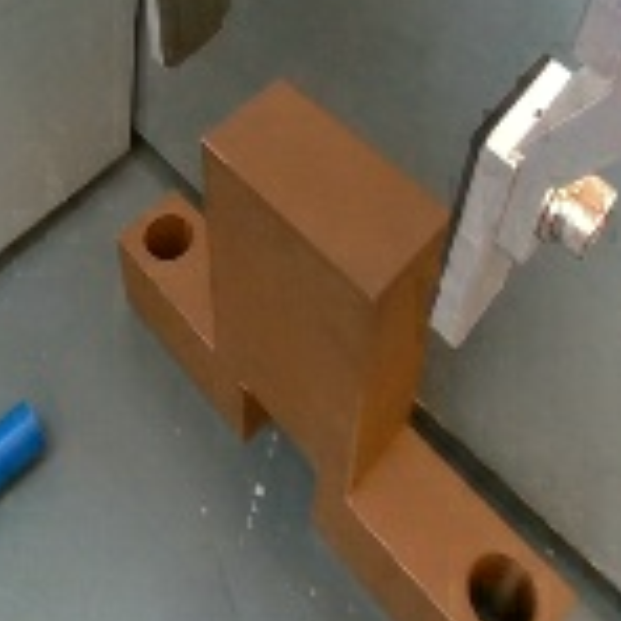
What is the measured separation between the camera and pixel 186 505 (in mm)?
231

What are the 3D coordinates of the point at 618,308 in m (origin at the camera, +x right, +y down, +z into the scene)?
(0.099, -0.001, 0.217)

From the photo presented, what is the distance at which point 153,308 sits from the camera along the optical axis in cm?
25.4

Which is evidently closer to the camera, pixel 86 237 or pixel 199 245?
pixel 199 245

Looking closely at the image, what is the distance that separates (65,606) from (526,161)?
179mm

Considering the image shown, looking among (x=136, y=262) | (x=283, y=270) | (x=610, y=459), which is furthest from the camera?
(x=136, y=262)

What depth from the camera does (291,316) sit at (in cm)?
17.8

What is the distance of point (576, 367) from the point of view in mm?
223

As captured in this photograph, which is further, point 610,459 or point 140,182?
point 140,182

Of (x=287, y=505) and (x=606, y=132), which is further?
(x=287, y=505)

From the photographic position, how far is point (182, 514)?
229mm

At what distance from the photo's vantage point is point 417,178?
0.825 feet

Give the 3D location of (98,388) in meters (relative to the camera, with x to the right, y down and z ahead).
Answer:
(-0.083, 0.023, 0.253)

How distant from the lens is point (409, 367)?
0.624 feet

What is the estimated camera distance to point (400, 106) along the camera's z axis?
25.4 centimetres

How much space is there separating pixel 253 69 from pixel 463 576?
182 millimetres

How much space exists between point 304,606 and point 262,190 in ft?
0.36

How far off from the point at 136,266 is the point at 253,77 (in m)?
0.09

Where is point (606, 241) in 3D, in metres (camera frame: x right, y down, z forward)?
(0.096, -0.017, 0.219)

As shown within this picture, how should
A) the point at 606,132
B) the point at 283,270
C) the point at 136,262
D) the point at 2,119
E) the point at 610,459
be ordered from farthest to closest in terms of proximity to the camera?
the point at 2,119 > the point at 136,262 > the point at 610,459 > the point at 283,270 > the point at 606,132

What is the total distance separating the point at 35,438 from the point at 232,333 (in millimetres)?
79

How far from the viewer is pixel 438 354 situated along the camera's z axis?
242 millimetres

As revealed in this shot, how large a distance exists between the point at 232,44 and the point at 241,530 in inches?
6.37
